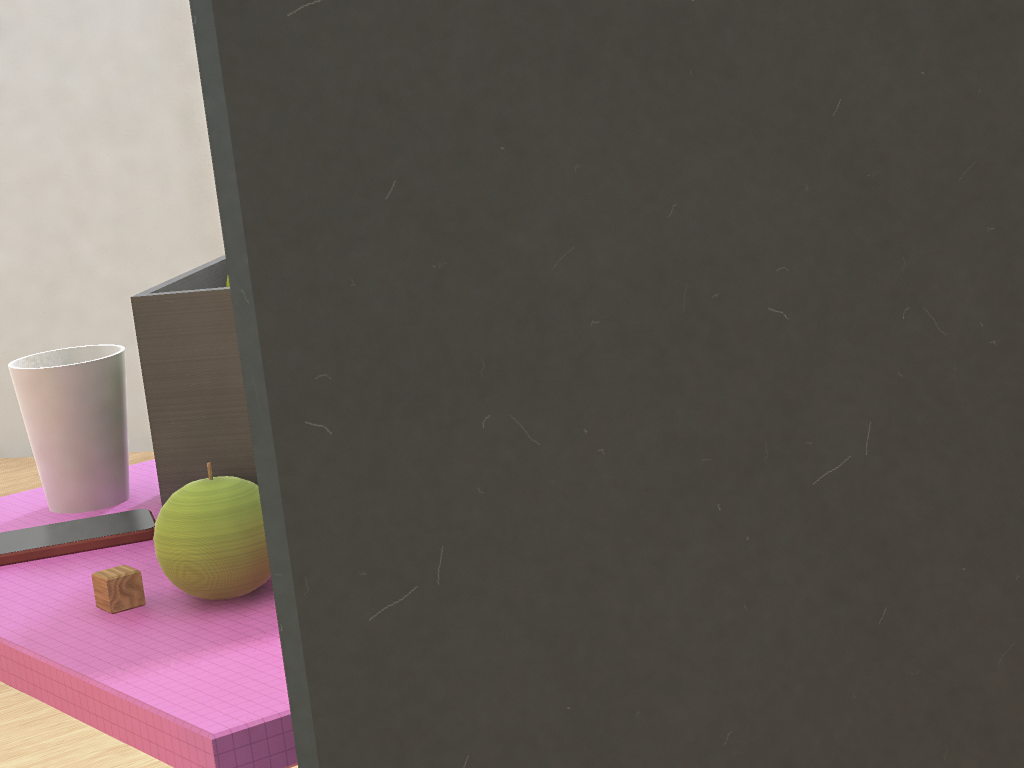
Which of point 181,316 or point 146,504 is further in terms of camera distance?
point 146,504

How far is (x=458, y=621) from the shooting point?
1.044 m

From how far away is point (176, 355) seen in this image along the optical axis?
1469 millimetres

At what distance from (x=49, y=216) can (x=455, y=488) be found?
471.3 centimetres

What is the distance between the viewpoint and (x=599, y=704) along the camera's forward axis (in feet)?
3.596

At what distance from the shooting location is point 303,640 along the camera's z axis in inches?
39.27

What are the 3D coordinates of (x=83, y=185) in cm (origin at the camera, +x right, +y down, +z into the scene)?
(-104.4, -48.4, 554.7)

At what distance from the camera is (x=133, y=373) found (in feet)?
18.426

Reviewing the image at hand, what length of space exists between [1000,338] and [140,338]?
0.559 meters

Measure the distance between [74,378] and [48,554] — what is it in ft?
0.498

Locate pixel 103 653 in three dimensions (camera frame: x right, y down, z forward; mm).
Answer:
(-230, 152, 1283)

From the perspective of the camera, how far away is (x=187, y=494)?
4.416ft

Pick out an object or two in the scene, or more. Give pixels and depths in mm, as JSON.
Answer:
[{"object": "cube", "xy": [118, 589], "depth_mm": 1361}]

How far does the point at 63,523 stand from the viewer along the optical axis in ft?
5.174

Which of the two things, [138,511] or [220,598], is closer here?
[220,598]

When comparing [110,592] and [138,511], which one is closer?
[110,592]

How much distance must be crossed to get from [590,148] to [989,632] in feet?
1.252

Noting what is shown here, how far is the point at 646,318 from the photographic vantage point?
1092 millimetres
